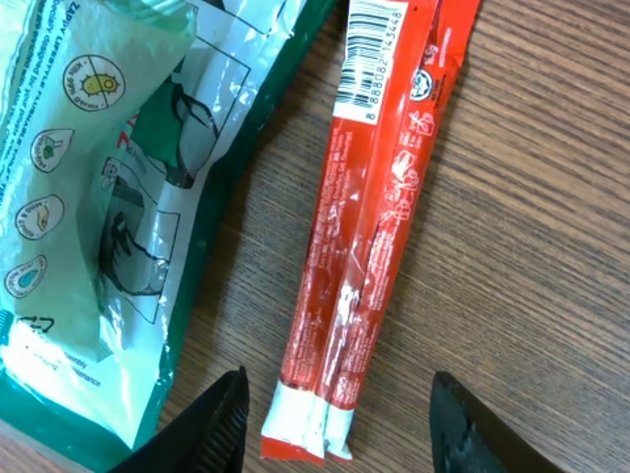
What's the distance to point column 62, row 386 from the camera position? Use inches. 6.4 inches
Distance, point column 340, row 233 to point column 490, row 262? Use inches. 1.7 inches
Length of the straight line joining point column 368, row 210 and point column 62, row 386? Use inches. 5.3 inches
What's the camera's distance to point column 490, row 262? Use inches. 4.7 inches
